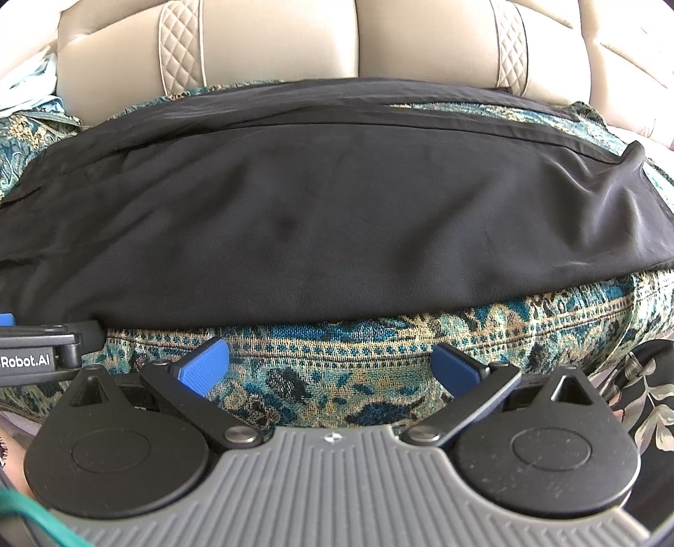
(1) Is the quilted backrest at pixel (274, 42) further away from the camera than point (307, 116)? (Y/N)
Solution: Y
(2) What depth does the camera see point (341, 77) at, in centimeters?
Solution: 54.3cm
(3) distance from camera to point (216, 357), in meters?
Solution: 0.114m
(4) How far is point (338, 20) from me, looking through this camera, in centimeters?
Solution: 47.9cm
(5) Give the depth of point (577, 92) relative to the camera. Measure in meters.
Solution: 0.549m
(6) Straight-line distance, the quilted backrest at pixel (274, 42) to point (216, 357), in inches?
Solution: 23.0in
